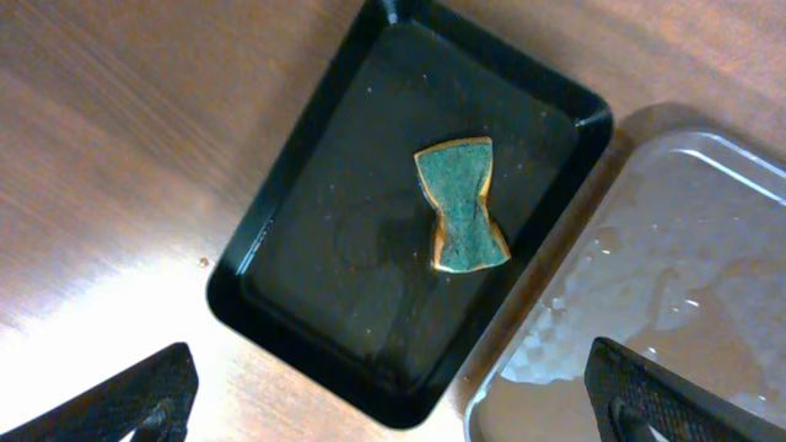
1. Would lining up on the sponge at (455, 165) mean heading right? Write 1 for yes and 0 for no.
1
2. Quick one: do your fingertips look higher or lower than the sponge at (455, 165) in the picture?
In the picture, the fingertips appear lower than the sponge at (455, 165).
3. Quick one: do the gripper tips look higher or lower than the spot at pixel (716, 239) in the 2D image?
The gripper tips are lower in the 2D image.
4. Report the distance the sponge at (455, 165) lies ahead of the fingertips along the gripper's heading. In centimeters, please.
The forward distance from the fingertips along the tool axis to the sponge at (455, 165) is 19.7cm.
